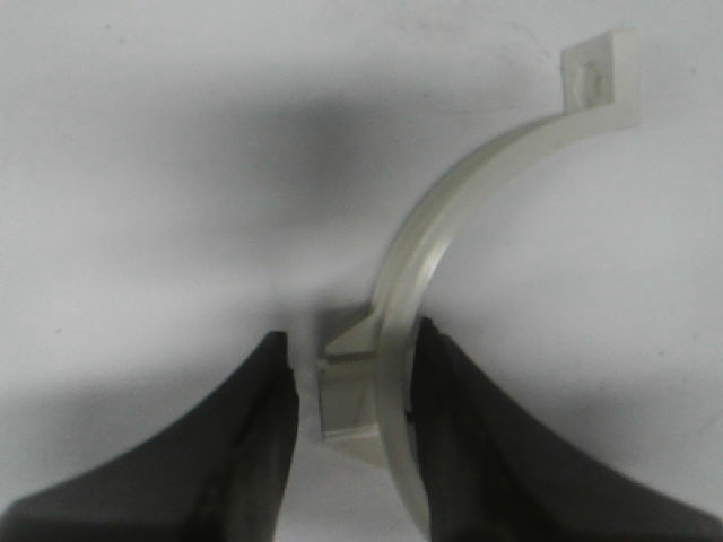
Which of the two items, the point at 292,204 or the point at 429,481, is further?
the point at 292,204

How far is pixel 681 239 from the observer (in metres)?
0.145

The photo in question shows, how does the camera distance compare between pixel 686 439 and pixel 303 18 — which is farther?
pixel 686 439

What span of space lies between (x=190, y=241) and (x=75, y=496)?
72mm

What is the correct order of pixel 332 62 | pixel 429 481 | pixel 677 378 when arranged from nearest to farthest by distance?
pixel 429 481 < pixel 332 62 < pixel 677 378

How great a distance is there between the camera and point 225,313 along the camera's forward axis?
131mm

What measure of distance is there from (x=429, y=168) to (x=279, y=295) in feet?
0.155

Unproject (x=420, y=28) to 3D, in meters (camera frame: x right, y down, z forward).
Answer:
(0.014, -0.051, 0.130)

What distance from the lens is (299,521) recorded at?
0.452 ft

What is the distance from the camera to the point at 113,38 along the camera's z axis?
0.399 feet

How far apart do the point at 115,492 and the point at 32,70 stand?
0.318 feet

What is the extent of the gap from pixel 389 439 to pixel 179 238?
0.217 ft

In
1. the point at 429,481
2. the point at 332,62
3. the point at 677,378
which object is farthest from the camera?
the point at 677,378

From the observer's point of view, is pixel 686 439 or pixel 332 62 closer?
pixel 332 62

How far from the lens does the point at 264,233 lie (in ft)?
0.427

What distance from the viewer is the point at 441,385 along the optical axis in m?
0.105

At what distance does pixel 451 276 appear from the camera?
0.449 ft

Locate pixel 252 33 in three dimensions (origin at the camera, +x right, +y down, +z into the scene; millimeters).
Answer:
(-25, -48, 126)

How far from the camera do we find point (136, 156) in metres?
0.125

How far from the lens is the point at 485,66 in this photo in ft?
0.436

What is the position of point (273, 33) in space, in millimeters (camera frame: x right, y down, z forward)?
(-20, -48, 126)

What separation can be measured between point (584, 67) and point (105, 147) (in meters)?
0.110

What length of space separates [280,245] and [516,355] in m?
0.066
